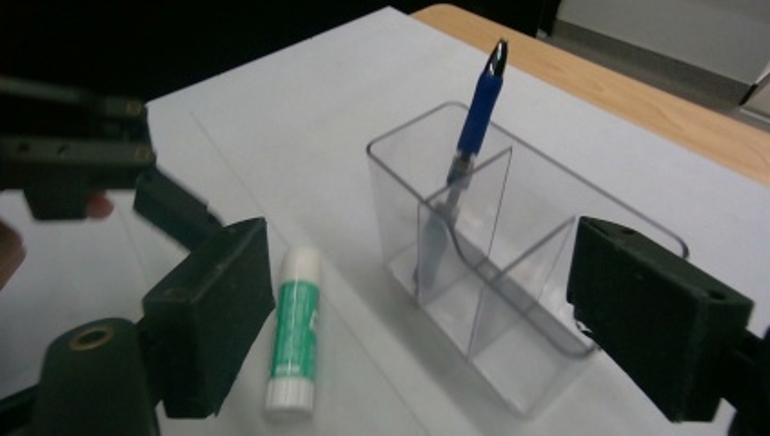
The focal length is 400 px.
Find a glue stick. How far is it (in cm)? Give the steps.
Location: (293, 367)
Opposite edges: (276, 331), (314, 333)
Size in the image = √((314 - 276)² + (333 - 331)²) = 38 px
True size ≈ 2.1 cm
Distance from the camera = focal length × true size / size in the image = 400 × 2.1 / 38 = 22.1 cm
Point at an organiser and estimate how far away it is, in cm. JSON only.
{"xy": [465, 277], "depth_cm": 16.8}
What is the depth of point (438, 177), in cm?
23.6
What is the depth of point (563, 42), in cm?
174.4
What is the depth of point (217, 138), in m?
0.373
